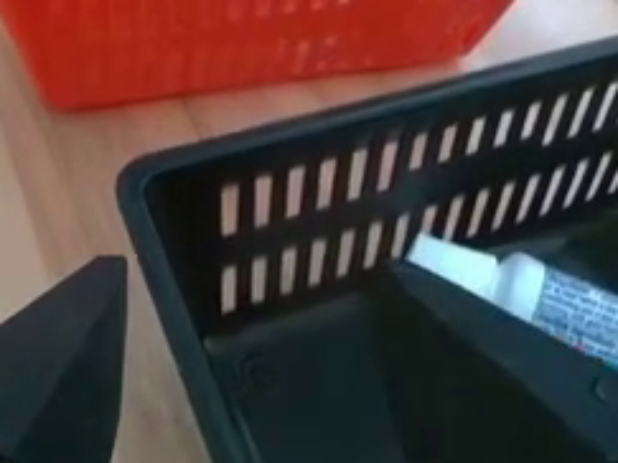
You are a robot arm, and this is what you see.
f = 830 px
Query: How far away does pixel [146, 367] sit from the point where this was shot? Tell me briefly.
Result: It's about 7.2in away.
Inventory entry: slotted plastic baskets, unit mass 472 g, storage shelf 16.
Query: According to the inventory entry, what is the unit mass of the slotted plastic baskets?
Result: The unit mass is recorded as 472 g.
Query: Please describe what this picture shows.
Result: The picture shows a gripper reaching over a black slotted basket that holds a white-capped tube, with a red basket behind it on a wooden surface.
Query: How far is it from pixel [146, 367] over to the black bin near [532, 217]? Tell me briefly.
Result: Roughly 3.8in.
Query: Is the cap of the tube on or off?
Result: The cap appears to be on the tube.
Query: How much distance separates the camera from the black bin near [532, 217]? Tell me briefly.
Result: 8.1in.
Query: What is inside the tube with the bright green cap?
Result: The tube's cap is white, not green.
